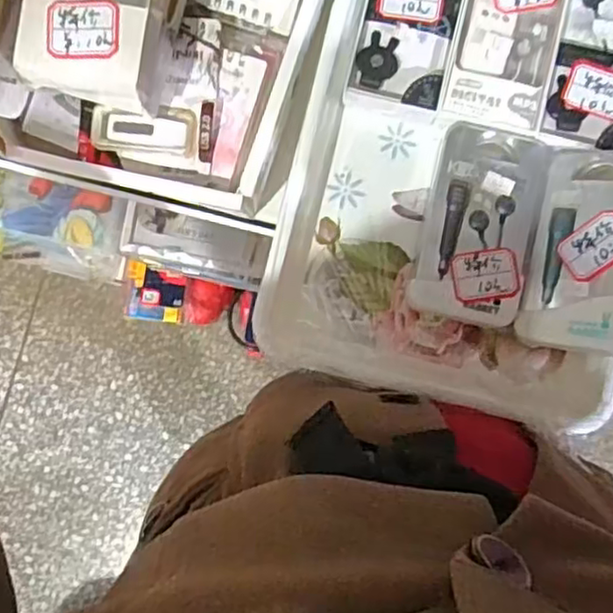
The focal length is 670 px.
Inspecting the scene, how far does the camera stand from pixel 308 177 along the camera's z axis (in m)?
0.495

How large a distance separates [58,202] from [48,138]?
13.26 inches

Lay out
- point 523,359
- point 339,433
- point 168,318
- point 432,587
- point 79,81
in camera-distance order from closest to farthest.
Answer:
1. point 432,587
2. point 339,433
3. point 79,81
4. point 523,359
5. point 168,318

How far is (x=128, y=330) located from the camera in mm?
1366

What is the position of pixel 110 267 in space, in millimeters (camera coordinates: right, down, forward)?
(-244, -48, 825)

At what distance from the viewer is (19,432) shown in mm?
1358

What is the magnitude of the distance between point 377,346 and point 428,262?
0.244 feet

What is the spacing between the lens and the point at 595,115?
50.2cm

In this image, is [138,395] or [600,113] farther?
[138,395]

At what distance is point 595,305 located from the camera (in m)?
0.461

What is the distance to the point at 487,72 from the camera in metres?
0.504

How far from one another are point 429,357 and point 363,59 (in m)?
0.233

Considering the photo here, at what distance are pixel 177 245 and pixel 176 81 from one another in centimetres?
31.1

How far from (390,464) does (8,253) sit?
712 mm

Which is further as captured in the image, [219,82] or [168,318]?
[168,318]

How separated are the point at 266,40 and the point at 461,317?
0.252m

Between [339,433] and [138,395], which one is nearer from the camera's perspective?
[339,433]

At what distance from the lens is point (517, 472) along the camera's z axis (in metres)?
0.357

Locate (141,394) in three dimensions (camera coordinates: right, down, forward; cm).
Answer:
(-33.8, 17.9, 136.0)

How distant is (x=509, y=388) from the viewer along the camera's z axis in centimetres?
46.6

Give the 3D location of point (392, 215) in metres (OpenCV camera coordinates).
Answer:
(0.067, -0.071, 0.522)

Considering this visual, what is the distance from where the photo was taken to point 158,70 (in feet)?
1.513

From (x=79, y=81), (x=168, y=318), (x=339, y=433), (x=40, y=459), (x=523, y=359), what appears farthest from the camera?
(x=40, y=459)
